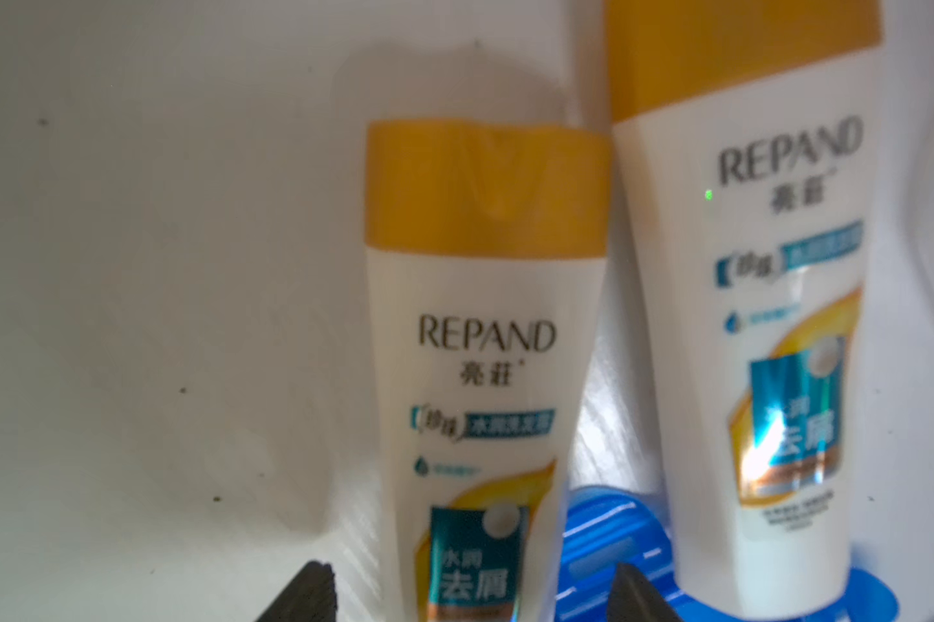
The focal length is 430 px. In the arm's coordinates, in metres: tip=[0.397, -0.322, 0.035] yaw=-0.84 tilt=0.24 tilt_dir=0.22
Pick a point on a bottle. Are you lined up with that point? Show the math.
Bottle: pixel (742, 40)
Where the gripper would land: (471, 585)
Gap right in the image ≈ 0.039 m
Gap up in the image ≈ 0.096 m
Image right, in the arm's axes = (cos(yaw), sin(yaw)) = (cos(-0.84), sin(-0.84)) = (0.667, -0.745)
Image up, in the arm's axes = (-sin(yaw), cos(yaw)) = (0.745, 0.667)
Move = gap right × image right + gap up × image up = 0.039 × (0.667, -0.745) + 0.096 × (0.745, 0.667) = (0.098, 0.035) m
Target = tip + move = (0.397, -0.322) + (0.098, 0.035) = (0.495, -0.287) m
Distance to move = √(0.098² + 0.035²) = 0.104 m
Lined up (within 0.02 m)? 0.104 ≥ 0.02, so no
